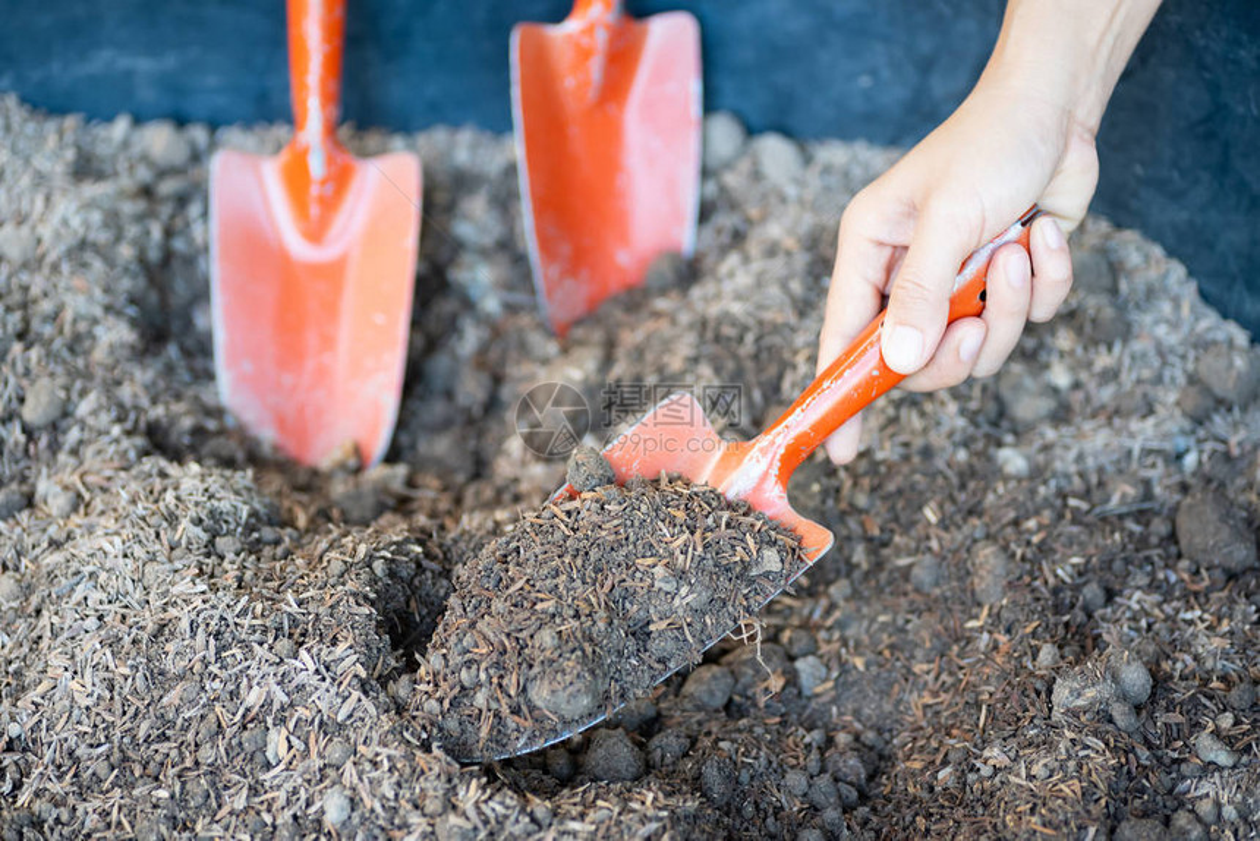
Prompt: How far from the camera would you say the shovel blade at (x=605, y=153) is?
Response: 64.7 centimetres.

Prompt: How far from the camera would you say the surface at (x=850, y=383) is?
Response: 45.8 centimetres.

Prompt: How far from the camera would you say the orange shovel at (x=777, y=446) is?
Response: 46.5 centimetres.

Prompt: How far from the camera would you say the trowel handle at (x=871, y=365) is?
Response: 45.6 centimetres.

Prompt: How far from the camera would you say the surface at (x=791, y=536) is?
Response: 45.1 centimetres.

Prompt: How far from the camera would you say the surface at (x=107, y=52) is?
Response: 62.7 centimetres.

